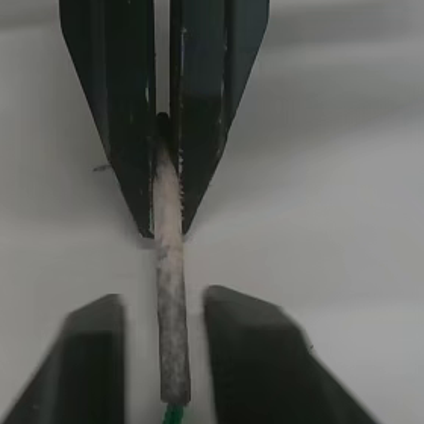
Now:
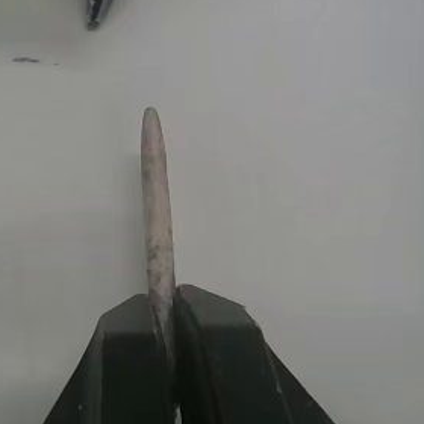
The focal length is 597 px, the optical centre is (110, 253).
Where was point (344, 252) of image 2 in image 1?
out of view
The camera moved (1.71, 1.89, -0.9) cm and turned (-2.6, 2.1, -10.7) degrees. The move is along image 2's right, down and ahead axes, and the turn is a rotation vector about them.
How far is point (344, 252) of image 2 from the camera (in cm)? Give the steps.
Same point in image 1: out of view, so can't triangulate
Depth by eye ~ 11.3 cm
